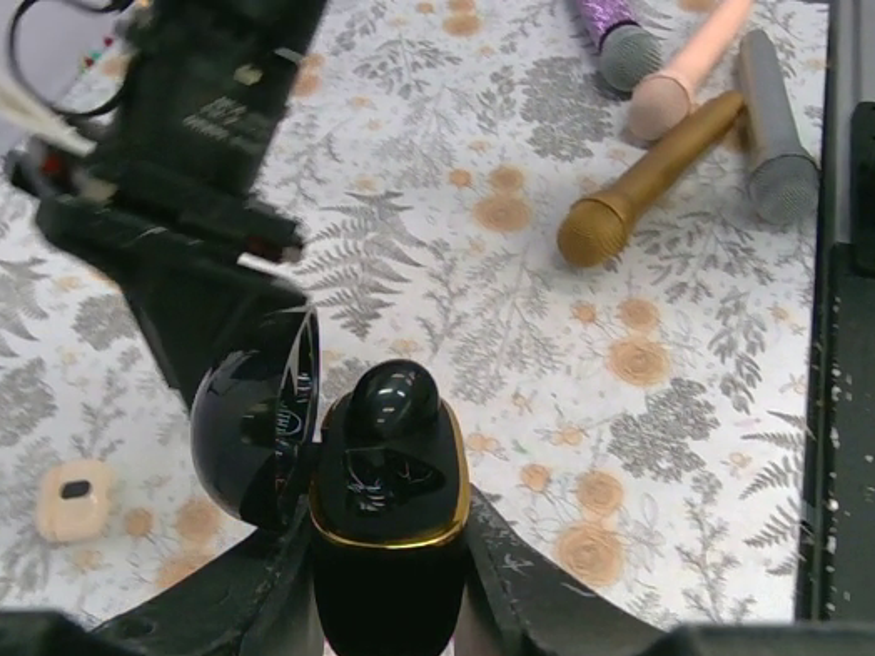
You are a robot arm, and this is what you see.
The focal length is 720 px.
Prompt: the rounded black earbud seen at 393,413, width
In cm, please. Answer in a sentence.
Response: To grasp the rounded black earbud seen at 393,413, the gripper must open about 1.5 cm.

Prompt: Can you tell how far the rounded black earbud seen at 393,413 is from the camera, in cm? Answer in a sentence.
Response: Looking through the camera, the rounded black earbud seen at 393,413 is about 11.4 cm away.

